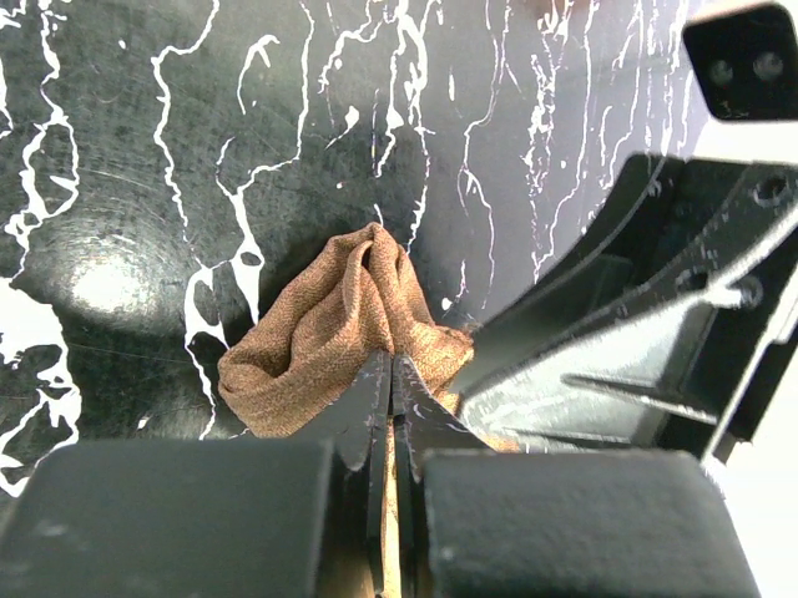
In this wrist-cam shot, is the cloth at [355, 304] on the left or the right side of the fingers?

left

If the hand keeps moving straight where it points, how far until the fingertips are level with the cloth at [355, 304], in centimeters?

1.0

